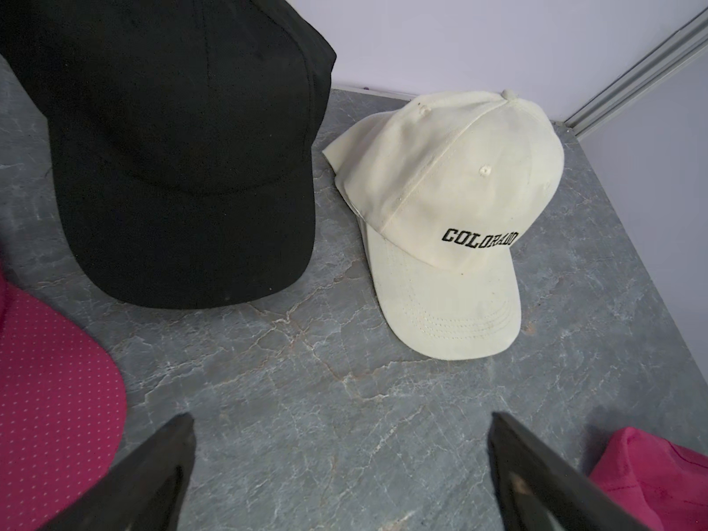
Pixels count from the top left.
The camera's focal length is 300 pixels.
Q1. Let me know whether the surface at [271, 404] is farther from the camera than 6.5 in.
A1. Yes

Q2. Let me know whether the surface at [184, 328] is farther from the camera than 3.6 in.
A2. Yes

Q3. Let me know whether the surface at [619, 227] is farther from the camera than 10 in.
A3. Yes

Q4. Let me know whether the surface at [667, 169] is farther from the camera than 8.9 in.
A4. Yes

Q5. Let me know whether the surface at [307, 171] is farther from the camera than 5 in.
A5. Yes

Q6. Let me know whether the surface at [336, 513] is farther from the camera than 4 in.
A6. Yes

